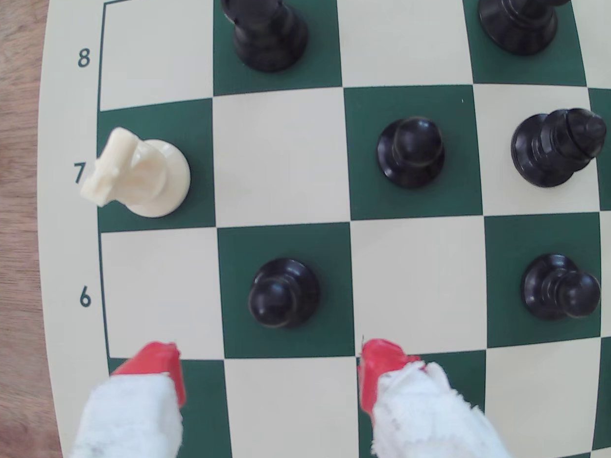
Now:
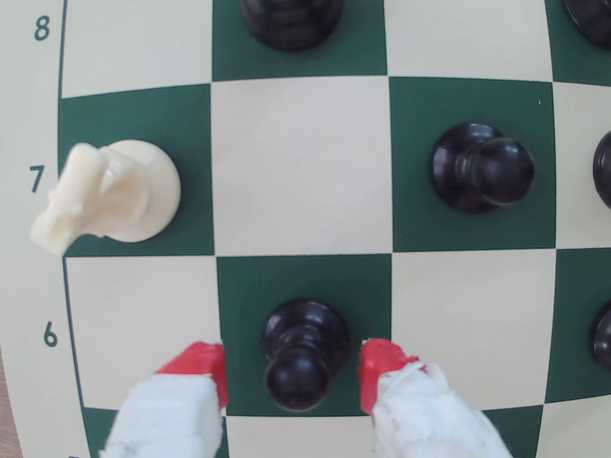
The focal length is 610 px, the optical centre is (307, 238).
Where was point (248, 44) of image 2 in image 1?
[239, 68]
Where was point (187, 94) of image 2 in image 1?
[195, 106]
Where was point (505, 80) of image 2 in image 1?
[435, 86]
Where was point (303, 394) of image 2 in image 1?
[277, 311]
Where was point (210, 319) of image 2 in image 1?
[212, 279]
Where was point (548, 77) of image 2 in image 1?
[469, 81]
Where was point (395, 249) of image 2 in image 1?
[352, 218]
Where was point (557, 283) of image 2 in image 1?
[488, 244]
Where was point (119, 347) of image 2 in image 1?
[140, 303]
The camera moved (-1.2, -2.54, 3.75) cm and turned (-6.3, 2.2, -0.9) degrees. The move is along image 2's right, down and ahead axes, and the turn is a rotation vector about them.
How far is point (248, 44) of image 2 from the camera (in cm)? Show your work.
Match in image 1: (239, 68)
Lens distortion: too large to triangulate
Depth: about 12.2 cm
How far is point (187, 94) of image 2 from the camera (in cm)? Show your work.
Match in image 1: (195, 106)
Lens distortion: too large to triangulate
Depth: about 12.4 cm
